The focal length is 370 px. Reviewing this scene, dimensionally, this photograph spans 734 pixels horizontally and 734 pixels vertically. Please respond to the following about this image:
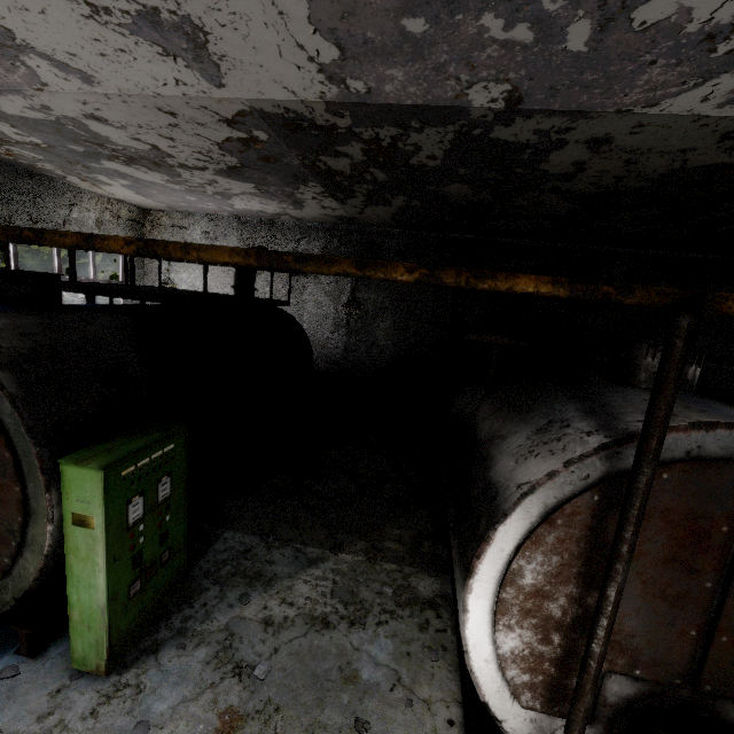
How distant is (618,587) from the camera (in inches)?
93.7

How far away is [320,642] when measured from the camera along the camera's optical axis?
4.63 metres

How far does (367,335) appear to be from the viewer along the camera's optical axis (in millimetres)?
14656

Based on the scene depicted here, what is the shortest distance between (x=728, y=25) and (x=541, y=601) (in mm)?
5107

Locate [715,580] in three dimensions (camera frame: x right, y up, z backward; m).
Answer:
(2.61, -1.61, -2.76)

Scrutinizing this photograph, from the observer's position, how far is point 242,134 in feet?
21.5

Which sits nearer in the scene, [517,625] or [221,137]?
[517,625]

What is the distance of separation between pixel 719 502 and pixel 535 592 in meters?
1.50

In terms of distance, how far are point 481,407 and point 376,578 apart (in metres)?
3.18

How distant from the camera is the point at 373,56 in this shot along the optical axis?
404cm

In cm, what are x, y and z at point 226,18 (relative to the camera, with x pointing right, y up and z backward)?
(-141, 350, -370)

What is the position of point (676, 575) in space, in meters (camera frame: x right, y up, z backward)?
(2.35, -1.58, -2.79)

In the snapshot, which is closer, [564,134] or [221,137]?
[564,134]

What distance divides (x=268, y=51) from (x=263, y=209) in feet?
30.1

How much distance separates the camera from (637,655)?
2951mm

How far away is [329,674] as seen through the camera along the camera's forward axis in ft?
14.0

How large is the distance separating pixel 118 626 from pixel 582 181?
9.84m

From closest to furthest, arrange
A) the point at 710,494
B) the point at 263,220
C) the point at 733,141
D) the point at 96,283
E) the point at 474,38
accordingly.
the point at 710,494
the point at 474,38
the point at 733,141
the point at 96,283
the point at 263,220

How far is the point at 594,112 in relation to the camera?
466 cm

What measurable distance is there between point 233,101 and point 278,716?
7.72 m

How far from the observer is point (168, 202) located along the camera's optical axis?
43.8 feet

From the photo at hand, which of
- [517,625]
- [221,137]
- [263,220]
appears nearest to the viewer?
[517,625]

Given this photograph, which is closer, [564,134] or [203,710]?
[203,710]
